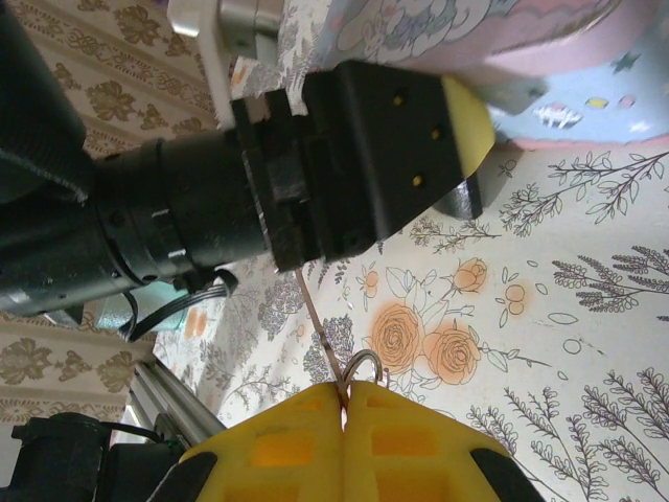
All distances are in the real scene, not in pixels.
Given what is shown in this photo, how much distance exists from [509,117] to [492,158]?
0.167 ft

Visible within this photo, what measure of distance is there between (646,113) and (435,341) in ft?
0.420

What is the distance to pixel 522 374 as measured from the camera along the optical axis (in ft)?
0.547

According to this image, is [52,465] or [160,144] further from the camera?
[52,465]

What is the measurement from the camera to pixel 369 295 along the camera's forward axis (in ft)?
0.840

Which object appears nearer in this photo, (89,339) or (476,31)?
(476,31)

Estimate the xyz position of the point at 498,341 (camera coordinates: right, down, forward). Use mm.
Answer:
(71, 40, 179)

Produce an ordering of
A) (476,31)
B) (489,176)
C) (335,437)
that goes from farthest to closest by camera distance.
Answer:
(489,176) > (476,31) > (335,437)

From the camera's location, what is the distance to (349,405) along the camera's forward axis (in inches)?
3.12

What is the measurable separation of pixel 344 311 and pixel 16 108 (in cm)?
20.5

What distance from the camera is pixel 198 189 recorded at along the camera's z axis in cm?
14.5

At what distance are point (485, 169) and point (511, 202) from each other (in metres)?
0.027

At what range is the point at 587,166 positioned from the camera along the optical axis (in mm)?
168

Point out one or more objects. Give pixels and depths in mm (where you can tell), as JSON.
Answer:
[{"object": "dark grey block", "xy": [466, 197], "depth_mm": 191}, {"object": "small key ring", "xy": [362, 357]}]

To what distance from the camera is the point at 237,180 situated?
0.480 feet

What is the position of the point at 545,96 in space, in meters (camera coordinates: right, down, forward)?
(0.070, -0.052, 0.137)

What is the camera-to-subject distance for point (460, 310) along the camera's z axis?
7.86 inches

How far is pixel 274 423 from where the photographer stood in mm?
73
